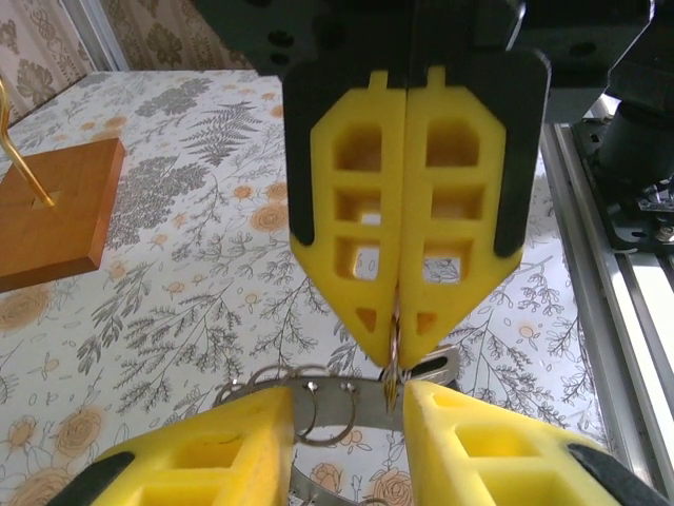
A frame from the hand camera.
how much distance between gripper fingers and the smooth wooden block
(in millimeters) Don't use digits. Three hundred eighty-one millimetres.
